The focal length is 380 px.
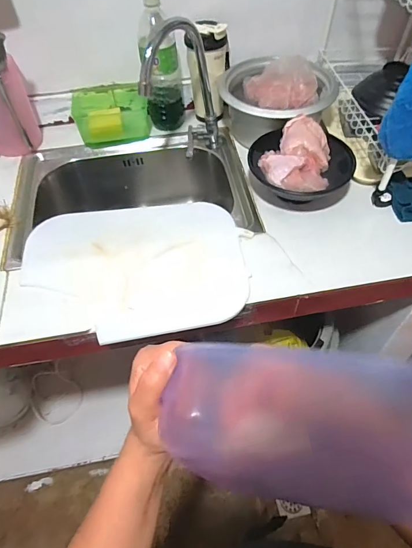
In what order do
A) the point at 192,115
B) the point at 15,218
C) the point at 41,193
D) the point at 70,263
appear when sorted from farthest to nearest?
the point at 192,115, the point at 41,193, the point at 15,218, the point at 70,263

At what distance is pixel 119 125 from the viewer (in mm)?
875

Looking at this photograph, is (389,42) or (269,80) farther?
(389,42)

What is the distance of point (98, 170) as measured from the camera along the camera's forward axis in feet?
2.882

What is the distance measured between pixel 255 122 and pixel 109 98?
13.88 inches

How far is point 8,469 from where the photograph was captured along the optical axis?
125.1cm

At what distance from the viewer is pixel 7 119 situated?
81.0cm

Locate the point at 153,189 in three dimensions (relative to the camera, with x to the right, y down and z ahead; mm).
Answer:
(-133, -214, 983)

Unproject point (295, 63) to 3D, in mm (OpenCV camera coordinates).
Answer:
(183, -429, 786)

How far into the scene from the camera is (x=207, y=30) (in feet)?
2.460

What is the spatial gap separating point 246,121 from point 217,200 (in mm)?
194

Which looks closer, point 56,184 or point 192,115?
point 56,184

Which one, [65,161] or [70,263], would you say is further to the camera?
[65,161]

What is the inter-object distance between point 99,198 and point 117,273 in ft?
1.132

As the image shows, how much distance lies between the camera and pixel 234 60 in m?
0.876

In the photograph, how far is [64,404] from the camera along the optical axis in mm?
1352

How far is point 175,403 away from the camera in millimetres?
260

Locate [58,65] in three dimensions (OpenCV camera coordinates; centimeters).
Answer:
(-31.4, -44.4, 84.2)

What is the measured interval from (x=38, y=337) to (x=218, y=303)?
28.2cm

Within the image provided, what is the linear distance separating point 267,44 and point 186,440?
2.877 feet

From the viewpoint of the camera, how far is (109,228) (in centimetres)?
70.0

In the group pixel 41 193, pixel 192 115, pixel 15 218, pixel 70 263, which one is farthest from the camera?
pixel 192 115

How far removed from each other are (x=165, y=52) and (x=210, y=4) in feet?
0.497
